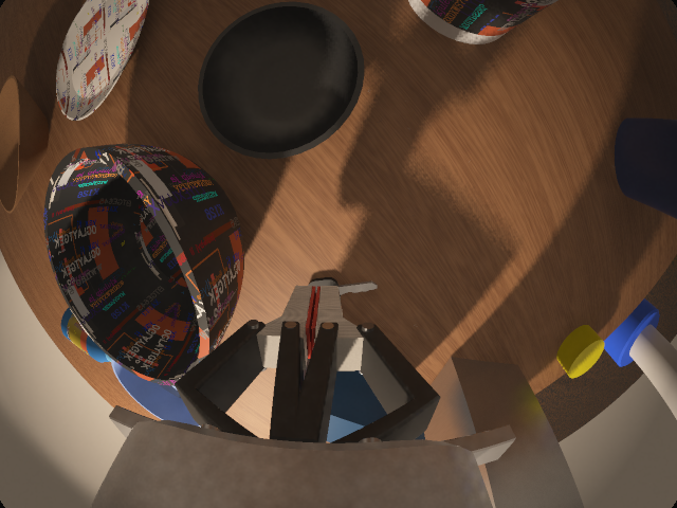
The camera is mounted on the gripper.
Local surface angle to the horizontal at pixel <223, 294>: 88 deg
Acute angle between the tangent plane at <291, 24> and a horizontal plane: 50 deg
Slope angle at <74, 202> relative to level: 87 deg
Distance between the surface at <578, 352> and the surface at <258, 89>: 32 cm
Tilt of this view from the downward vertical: 23 deg
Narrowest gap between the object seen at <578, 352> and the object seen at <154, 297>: 28 cm
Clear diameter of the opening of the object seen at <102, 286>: 12 cm
